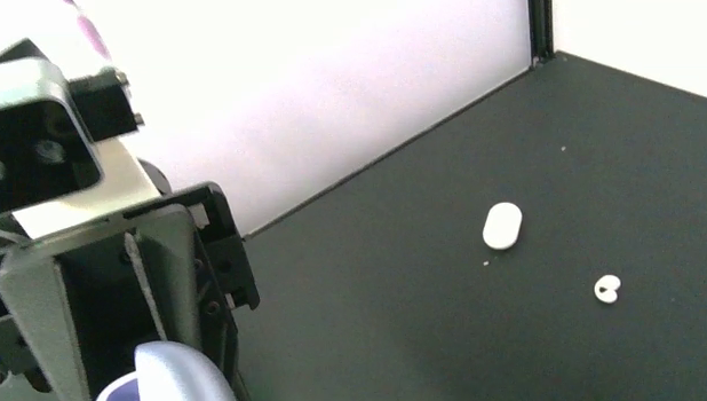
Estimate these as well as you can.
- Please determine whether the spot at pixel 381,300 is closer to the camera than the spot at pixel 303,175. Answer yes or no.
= Yes.
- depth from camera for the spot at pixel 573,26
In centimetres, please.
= 85.5
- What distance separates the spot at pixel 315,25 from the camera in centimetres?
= 72.3
